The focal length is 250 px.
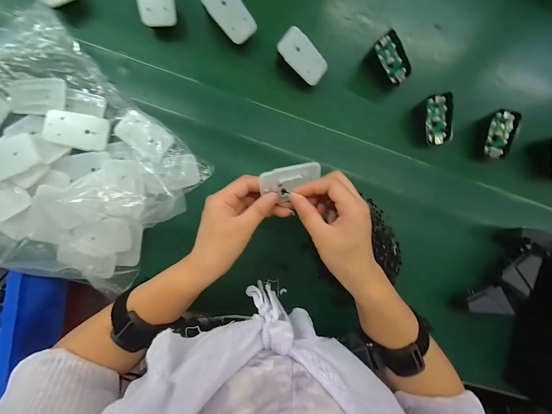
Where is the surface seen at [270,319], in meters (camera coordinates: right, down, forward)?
(-0.005, 0.104, 0.233)

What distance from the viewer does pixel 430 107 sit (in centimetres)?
35.9

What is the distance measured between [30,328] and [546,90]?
161.6 cm

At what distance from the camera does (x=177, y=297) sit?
245 mm

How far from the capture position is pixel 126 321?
0.838 feet

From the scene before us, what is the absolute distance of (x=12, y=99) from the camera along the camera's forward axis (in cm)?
31.3

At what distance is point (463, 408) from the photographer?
25.2cm

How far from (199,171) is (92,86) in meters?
0.173

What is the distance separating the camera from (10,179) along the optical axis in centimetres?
29.6

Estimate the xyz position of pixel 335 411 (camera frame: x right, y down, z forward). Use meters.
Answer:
(0.045, 0.153, 0.188)

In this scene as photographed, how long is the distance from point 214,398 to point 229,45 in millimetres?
412

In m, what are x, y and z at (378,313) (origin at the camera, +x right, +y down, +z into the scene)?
(0.108, 0.112, 0.263)

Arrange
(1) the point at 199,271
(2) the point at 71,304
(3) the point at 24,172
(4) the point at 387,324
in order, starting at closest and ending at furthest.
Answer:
(1) the point at 199,271 → (4) the point at 387,324 → (3) the point at 24,172 → (2) the point at 71,304

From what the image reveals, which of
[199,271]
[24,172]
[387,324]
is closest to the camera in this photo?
[199,271]

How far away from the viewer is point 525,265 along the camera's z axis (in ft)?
1.158

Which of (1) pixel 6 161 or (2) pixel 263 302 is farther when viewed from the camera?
(1) pixel 6 161

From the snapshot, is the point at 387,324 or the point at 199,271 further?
the point at 387,324

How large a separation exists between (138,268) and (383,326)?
0.992 ft

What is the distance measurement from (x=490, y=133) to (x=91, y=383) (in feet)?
1.906

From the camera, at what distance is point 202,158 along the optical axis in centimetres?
34.2

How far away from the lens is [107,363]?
0.256 m

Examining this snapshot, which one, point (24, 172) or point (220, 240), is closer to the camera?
point (220, 240)

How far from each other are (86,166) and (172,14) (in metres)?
0.222
